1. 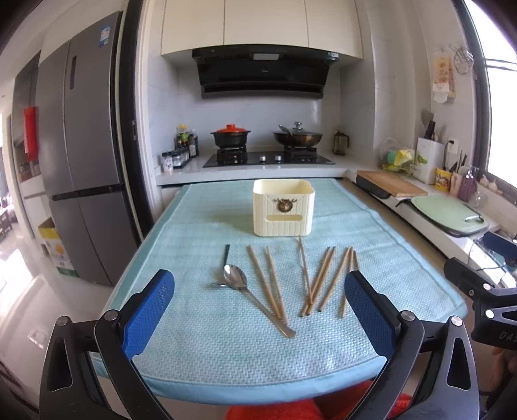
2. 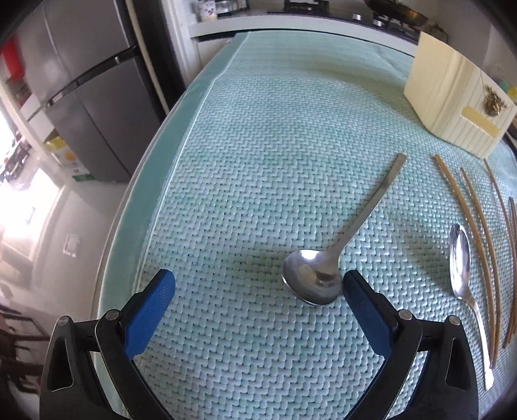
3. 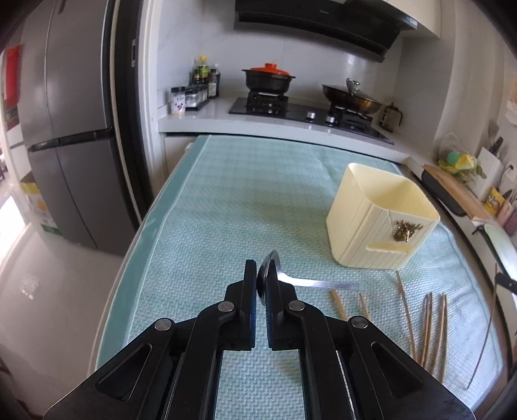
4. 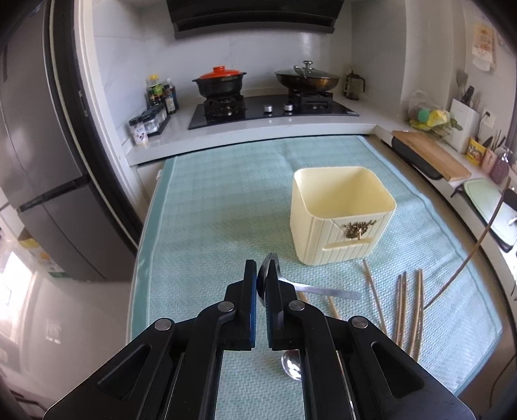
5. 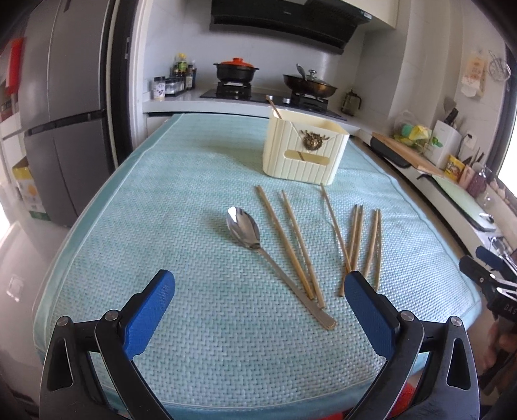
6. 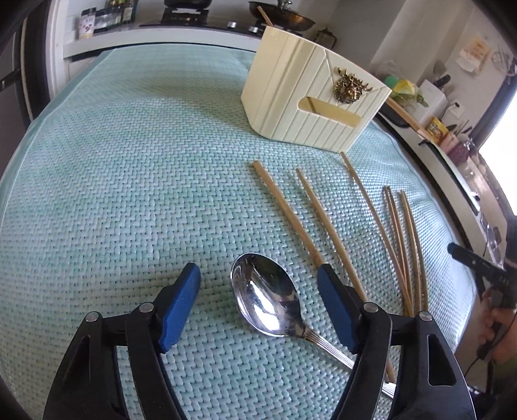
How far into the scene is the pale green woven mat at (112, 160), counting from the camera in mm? 147 mm.
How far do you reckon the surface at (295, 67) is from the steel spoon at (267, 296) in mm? 197 mm.
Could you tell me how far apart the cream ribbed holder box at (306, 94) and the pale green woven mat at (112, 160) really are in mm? 203 mm.
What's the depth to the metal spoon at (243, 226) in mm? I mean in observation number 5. 268 mm.
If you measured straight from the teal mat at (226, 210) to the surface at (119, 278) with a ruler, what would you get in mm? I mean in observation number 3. 226 mm.
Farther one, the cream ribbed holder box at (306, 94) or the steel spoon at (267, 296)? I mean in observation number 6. The cream ribbed holder box.
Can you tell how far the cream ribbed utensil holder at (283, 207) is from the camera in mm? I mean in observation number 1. 515 mm.
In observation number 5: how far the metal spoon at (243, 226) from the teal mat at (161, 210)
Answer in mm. 138 mm.
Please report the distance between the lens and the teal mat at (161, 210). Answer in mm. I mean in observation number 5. 295 mm.
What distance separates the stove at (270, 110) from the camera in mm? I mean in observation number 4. 767 mm.
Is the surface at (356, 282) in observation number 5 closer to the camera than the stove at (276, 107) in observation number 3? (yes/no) Yes.
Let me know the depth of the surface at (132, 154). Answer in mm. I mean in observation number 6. 158 mm.
